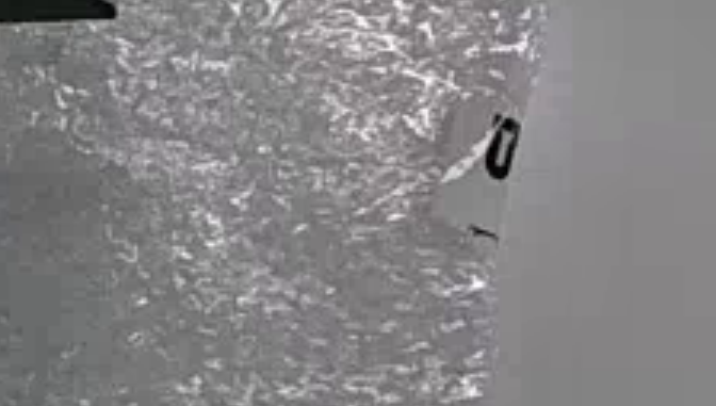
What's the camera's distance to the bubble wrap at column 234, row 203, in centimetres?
24.5 cm
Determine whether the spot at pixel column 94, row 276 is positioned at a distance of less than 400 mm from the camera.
Yep
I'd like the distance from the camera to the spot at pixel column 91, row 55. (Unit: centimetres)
24.4 cm
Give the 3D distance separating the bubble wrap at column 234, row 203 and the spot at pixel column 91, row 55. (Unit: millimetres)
66 mm
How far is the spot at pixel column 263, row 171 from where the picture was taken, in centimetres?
24.6 cm
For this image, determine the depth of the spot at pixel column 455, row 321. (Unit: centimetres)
25.0 cm
